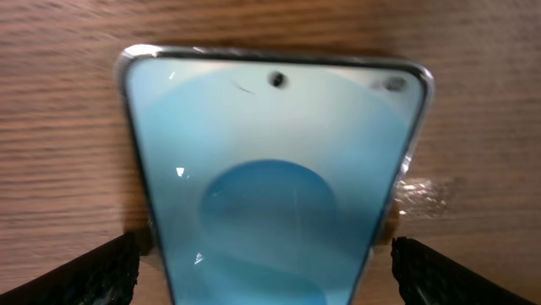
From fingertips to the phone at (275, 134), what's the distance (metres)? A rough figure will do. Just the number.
0.05
